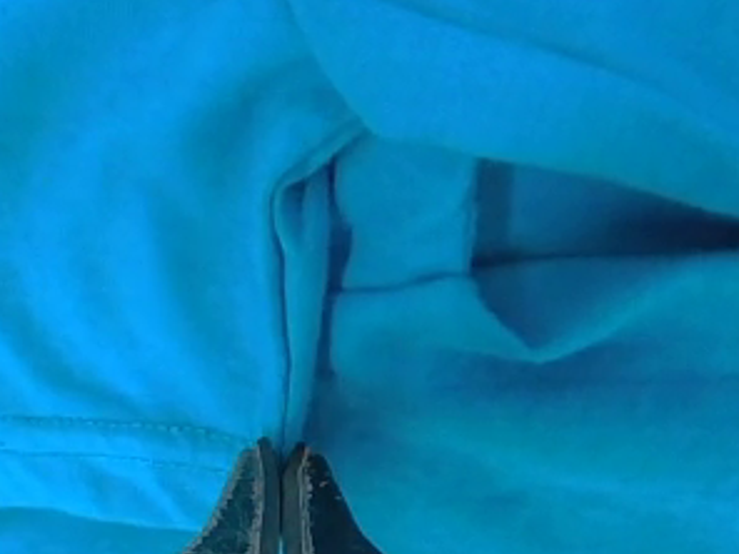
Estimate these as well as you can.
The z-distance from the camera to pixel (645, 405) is 13.3 centimetres.
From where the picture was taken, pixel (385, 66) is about 12.2 centimetres away.
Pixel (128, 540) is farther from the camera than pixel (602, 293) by 4.5 centimetres.
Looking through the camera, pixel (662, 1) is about 11.7 centimetres away.
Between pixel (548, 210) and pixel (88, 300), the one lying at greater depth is pixel (88, 300).
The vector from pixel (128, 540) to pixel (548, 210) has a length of 9.8 centimetres.
